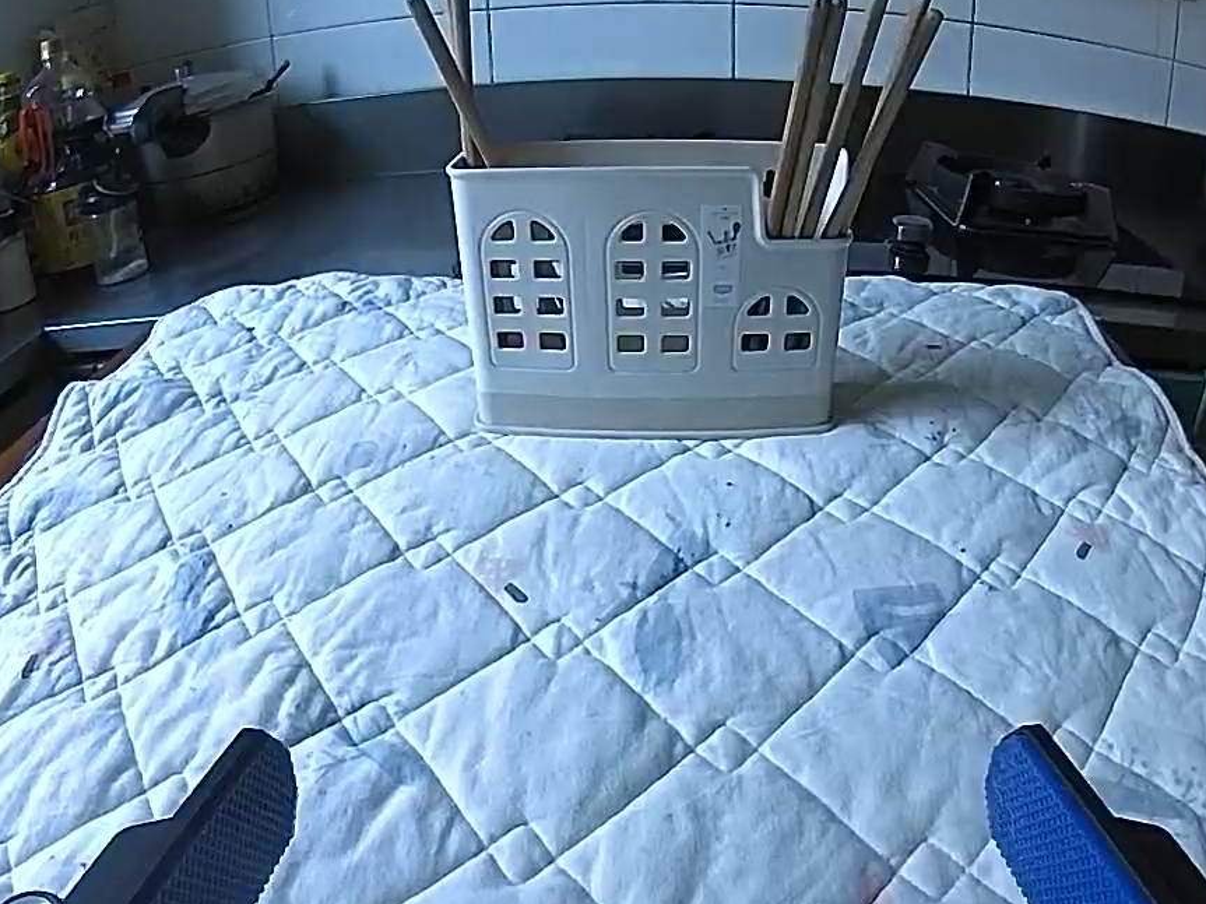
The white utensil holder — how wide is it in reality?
18.8 cm.
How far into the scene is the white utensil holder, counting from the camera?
41.5 cm.
